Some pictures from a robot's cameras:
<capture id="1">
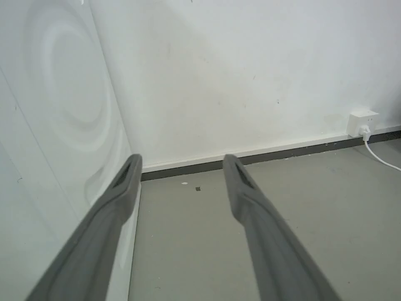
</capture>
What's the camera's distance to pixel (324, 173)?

80.7cm

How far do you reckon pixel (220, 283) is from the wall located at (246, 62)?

64.5cm

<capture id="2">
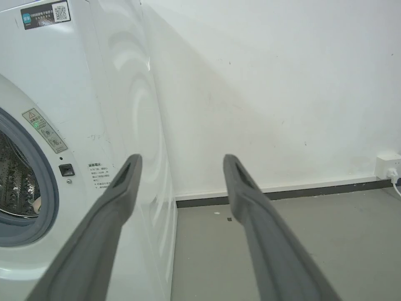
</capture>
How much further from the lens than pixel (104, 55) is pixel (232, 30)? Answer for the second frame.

40.0cm

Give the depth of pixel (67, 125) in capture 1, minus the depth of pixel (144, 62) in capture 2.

-28.0cm

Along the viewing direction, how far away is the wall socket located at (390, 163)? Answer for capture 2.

89.9cm

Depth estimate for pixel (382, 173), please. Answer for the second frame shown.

92.4cm

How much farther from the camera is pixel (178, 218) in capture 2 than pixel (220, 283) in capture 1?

40.4cm

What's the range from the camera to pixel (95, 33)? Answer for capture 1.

52.5cm

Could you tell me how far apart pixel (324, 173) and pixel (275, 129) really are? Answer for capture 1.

23.9cm

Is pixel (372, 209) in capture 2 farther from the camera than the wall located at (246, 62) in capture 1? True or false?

True

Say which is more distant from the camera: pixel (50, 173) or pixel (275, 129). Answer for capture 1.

Pixel (275, 129)

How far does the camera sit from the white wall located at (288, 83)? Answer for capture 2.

79.0cm

